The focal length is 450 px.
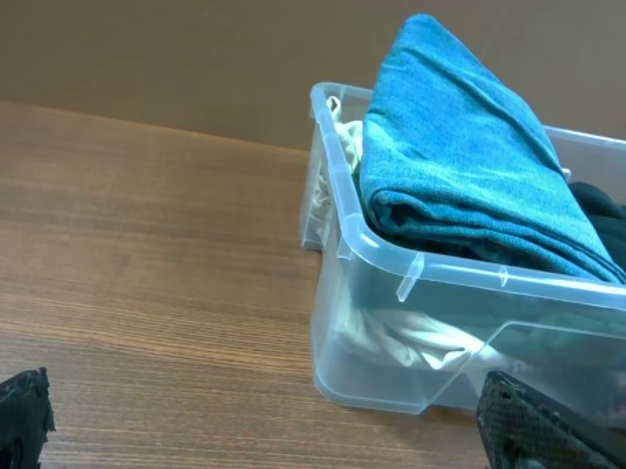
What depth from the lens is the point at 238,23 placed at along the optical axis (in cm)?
52.6

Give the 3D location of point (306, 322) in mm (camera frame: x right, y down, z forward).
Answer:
(-6, 69, 350)

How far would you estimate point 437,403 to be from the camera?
0.964 ft

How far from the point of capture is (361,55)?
56.2 centimetres

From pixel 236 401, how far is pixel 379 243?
0.142 meters

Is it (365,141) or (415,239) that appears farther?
(365,141)

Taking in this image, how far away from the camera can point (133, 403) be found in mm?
256

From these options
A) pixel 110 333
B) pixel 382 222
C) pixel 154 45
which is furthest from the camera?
pixel 154 45

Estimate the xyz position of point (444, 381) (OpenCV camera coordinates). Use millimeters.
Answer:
(76, 87, 270)

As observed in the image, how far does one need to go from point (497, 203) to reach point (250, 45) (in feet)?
1.289

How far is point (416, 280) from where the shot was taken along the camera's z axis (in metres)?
0.216

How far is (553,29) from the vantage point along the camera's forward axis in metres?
0.568

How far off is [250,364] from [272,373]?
0.016 m

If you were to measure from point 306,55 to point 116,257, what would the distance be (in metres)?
0.349

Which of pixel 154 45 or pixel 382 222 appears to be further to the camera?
pixel 154 45

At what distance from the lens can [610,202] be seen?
0.409m

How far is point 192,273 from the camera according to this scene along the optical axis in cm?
36.4

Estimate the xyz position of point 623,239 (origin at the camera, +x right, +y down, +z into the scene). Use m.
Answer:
(0.234, 0.004, 0.360)

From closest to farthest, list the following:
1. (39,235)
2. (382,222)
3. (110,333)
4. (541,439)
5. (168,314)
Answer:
(541,439) < (382,222) < (110,333) < (168,314) < (39,235)

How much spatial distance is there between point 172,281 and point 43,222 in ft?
0.442

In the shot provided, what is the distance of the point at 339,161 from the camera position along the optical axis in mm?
281

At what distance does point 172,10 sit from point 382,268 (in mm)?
455

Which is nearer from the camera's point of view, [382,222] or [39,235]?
[382,222]
